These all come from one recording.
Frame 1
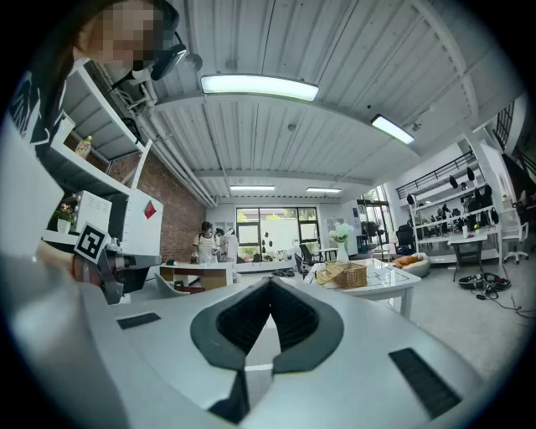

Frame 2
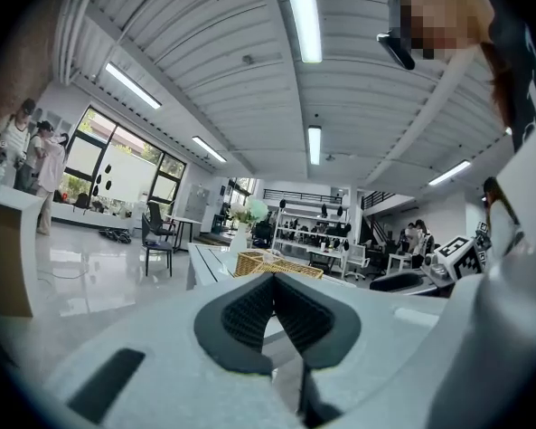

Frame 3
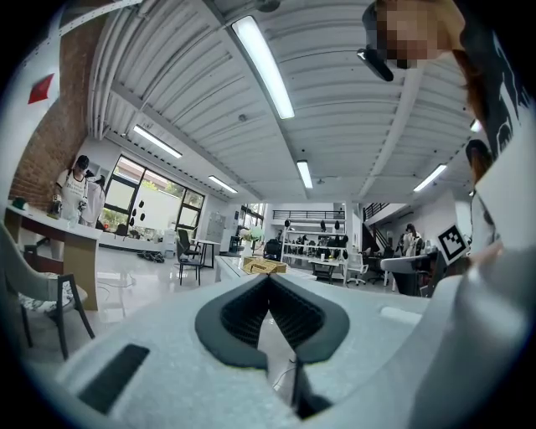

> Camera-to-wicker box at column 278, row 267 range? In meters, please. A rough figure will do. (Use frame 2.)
~0.4 m.
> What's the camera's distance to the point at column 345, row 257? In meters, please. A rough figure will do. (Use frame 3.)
~3.2 m.
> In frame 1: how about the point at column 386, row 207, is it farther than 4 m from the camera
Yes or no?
Yes.
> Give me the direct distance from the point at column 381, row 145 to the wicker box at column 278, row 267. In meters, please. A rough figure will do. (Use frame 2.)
~3.2 m.
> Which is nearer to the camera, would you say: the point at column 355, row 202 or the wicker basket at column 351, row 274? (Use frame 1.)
The wicker basket at column 351, row 274.
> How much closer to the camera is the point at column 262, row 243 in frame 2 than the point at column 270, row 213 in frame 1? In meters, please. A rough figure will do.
1.1 m.
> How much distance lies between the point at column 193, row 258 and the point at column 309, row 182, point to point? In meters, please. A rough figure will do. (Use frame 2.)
~4.2 m.
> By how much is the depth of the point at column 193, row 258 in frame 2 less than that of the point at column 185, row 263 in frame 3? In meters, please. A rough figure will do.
1.3 m.
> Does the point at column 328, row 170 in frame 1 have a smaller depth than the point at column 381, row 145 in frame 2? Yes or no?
No.
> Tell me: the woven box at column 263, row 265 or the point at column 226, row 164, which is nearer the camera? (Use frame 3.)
The woven box at column 263, row 265.
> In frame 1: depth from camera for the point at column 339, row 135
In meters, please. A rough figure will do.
~2.0 m.
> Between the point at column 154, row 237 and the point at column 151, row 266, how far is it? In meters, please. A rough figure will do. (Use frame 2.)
~1.4 m.
